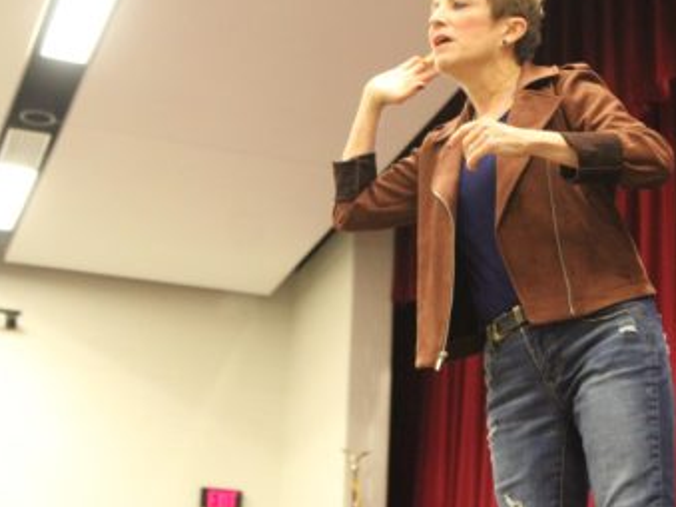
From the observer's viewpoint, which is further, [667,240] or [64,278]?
[64,278]

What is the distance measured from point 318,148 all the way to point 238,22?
891 millimetres

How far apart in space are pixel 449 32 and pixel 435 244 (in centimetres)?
29

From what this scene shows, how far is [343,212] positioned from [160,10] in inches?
94.1

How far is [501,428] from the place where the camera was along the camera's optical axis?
1.97 meters

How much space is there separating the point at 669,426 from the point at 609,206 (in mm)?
311

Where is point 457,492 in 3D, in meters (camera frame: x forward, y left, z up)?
(5.67, -0.44, -0.88)

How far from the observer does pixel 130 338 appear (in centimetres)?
678

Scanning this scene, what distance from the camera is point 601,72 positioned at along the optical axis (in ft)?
15.0

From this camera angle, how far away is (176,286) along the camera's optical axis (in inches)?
273

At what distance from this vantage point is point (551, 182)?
198cm

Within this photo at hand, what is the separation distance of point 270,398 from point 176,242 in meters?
0.98

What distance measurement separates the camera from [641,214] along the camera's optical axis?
15.2 ft

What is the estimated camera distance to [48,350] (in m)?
6.65

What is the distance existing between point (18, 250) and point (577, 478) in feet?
16.0

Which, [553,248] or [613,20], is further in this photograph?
[613,20]

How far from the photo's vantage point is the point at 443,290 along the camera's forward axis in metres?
2.04

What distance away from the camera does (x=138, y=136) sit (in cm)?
537

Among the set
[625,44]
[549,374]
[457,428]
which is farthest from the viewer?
[457,428]

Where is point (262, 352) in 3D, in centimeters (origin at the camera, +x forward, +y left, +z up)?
(691, 34, -44)

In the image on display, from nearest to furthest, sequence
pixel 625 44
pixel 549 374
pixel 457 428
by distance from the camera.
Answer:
pixel 549 374 < pixel 625 44 < pixel 457 428

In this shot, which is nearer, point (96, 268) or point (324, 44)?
point (324, 44)

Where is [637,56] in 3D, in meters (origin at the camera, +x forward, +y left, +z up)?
(4.32, -0.85, 0.56)
